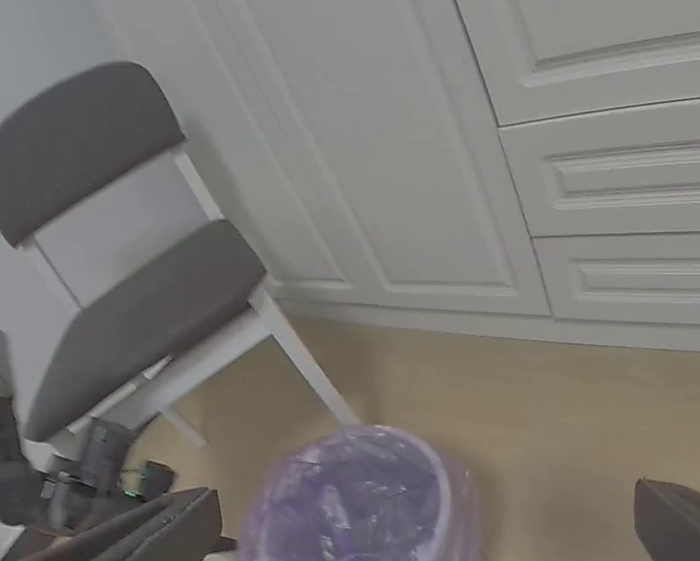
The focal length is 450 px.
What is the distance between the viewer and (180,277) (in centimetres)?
66.7

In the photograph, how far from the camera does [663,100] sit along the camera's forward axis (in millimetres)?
412

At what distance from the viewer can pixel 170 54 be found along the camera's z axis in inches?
33.01

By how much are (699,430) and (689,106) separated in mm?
462

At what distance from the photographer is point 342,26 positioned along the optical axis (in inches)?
23.33

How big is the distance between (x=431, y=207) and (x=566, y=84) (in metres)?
0.311

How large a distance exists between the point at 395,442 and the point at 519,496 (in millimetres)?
259

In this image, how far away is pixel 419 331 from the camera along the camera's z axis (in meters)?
1.016

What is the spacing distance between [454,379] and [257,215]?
57.6 cm

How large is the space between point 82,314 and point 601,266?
0.891 m

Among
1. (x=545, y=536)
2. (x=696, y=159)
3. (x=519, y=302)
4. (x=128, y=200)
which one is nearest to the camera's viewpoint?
(x=696, y=159)

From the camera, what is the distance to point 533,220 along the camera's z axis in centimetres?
63.1

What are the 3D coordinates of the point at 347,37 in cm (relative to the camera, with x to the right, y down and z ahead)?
(-1.1, -34.6, 60.1)

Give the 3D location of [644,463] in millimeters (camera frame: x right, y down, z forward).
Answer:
(416, 270, 538)

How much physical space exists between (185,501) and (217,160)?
99.3cm

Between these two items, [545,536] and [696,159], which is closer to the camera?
[696,159]

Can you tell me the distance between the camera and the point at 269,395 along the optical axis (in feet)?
3.552

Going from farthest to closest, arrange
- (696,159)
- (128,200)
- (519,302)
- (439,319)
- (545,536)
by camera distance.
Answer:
1. (128,200)
2. (439,319)
3. (519,302)
4. (545,536)
5. (696,159)

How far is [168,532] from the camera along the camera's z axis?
2.98 inches

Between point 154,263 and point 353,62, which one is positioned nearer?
point 353,62

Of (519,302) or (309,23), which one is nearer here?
(309,23)

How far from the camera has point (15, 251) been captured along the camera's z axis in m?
0.970

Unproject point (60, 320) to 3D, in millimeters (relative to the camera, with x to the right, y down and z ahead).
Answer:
(-736, 102, 1059)
